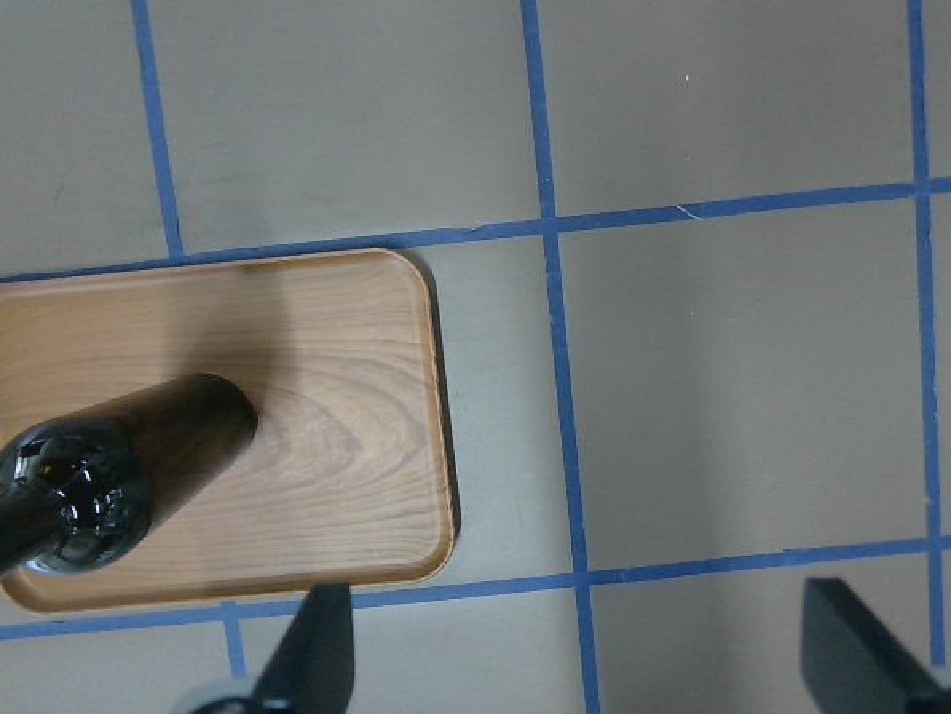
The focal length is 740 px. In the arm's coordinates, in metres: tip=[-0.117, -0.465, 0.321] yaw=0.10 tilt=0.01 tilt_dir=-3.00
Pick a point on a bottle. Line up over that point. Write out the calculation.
Bottle: pixel (101, 473)
Where the gripper would land: (537, 367)
Offset right in the picture ≈ -0.191 m
Offset up in the picture ≈ -0.018 m
Picture right, in the arm's axes = (cos(yaw), sin(yaw)) = (cos(0.10), sin(0.10)) = (0.995, 0.100)
Picture up, in the arm's axes = (-sin(yaw), cos(yaw)) = (-0.100, 0.995)
Move = offset right × picture right + offset up × picture up = -0.191 × (0.995, 0.100) + (-0.018) × (-0.100, 0.995) = (-0.188, -0.037) m
New position = tip + move = (-0.117, -0.465) + (-0.188, -0.037) = (-0.305, -0.502) m
Distance to move = √((-0.188)² + (-0.037)²) = 0.192 m
Lined up already (within 0.02 m)? 0.192 ≥ 0.02, so no
